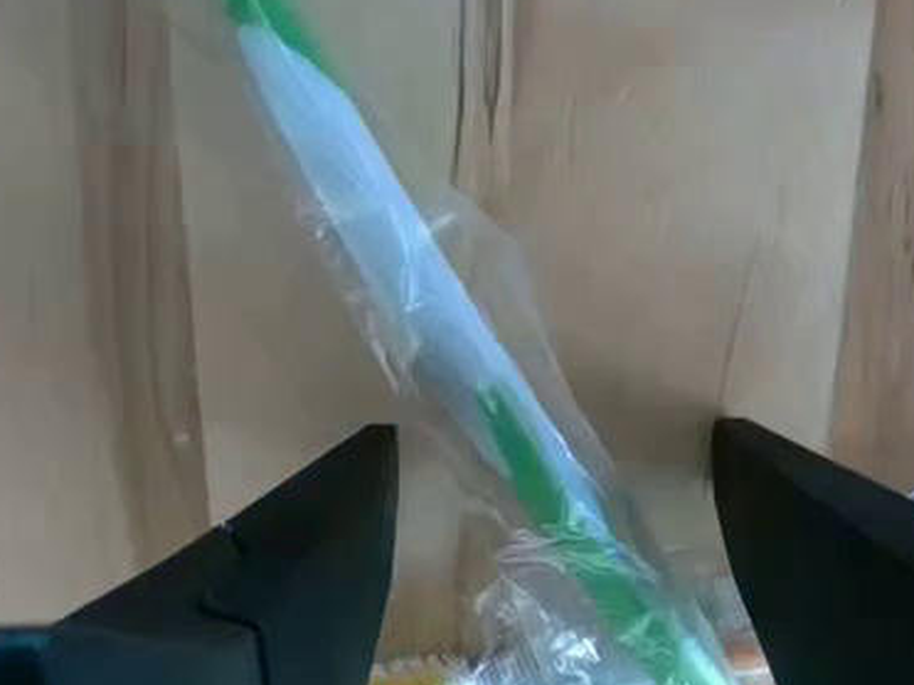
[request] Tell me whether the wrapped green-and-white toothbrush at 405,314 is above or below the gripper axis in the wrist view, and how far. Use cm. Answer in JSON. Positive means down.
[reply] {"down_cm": -1.8}
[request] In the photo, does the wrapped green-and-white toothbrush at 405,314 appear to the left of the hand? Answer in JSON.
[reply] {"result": true}
